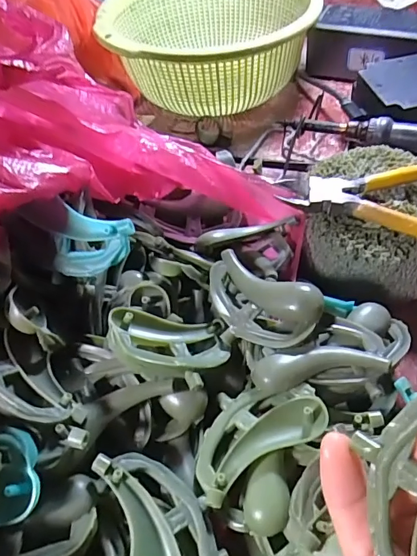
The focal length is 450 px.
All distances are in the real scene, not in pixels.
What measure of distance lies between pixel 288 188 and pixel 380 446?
0.583ft

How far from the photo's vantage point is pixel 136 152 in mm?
264

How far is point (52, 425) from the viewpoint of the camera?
185 millimetres

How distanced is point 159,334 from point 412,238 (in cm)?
15.3

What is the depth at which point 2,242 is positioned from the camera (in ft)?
0.700

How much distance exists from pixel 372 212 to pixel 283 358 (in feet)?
0.344

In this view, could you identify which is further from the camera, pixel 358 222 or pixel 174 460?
pixel 358 222

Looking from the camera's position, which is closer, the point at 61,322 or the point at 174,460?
the point at 174,460

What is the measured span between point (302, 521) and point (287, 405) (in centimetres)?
5.1

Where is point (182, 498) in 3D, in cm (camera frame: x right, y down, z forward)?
(-1.1, 9.3, 18.9)

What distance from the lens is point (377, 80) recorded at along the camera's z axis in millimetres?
360

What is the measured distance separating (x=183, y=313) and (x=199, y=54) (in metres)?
0.212

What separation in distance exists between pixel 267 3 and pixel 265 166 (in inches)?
8.40

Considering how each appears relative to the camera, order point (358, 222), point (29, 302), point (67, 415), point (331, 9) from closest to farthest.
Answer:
point (67, 415) < point (29, 302) < point (358, 222) < point (331, 9)

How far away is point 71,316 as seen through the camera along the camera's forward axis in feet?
0.796

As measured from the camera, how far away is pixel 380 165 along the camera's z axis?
0.976 feet

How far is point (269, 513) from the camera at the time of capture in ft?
0.625

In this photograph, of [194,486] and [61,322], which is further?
[61,322]

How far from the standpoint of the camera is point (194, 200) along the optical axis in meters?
0.305

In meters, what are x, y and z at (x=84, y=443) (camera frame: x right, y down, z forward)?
(-0.050, 0.067, 0.184)

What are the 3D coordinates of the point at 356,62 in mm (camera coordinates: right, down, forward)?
(142, -206, 440)

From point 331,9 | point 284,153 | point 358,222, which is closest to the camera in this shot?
point 358,222

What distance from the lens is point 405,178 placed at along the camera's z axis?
277 millimetres
